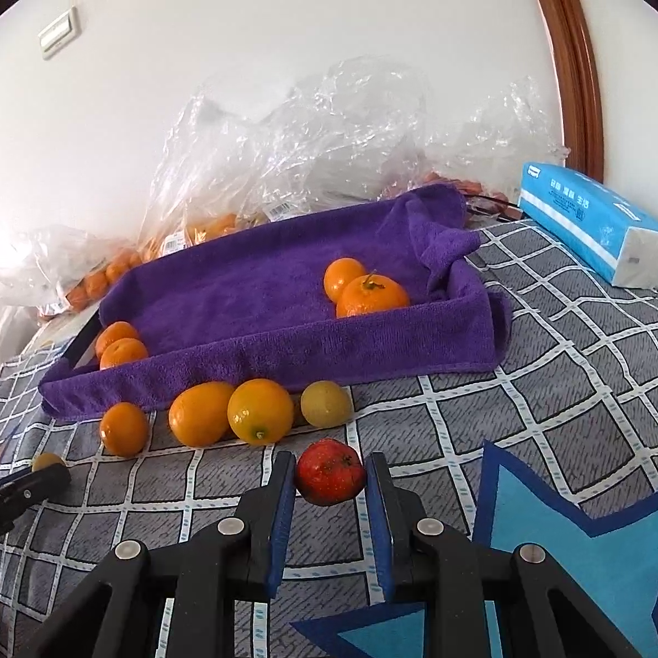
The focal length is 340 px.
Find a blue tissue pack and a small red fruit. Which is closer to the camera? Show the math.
Blue tissue pack: pixel (595, 227), depth ≈ 18.7 cm
Small red fruit: pixel (330, 478), depth ≈ 10.6 cm
Compare the depths: 10.6 < 18.7
Closer to the camera: small red fruit
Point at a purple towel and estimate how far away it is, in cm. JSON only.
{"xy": [269, 287], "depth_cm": 28.3}
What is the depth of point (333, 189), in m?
0.338
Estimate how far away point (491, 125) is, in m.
0.318
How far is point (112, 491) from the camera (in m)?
0.161
